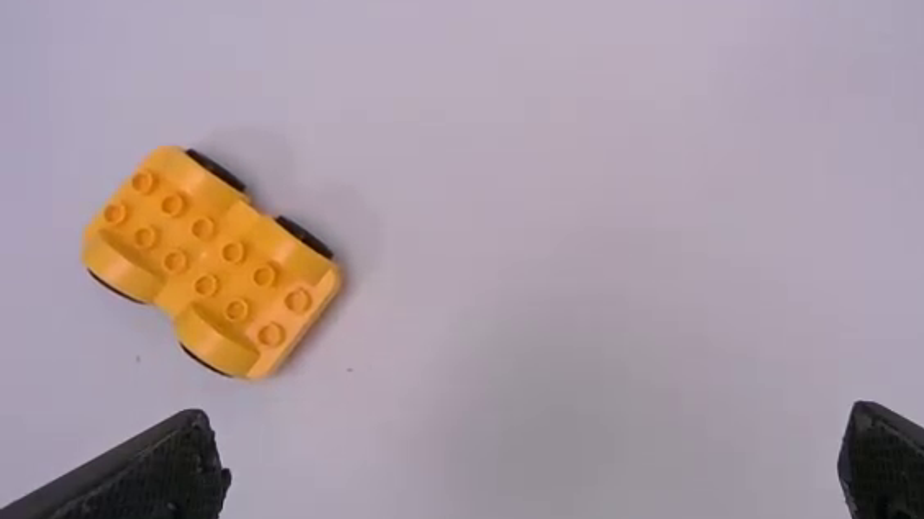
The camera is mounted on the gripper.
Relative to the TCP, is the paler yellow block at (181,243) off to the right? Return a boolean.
false
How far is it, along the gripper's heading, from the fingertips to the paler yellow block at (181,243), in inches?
Still 5.9 in.
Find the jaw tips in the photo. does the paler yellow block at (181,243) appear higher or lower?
In the photo, the paler yellow block at (181,243) appears higher than the jaw tips.
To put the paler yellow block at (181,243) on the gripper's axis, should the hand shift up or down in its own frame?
Move the gripper down.
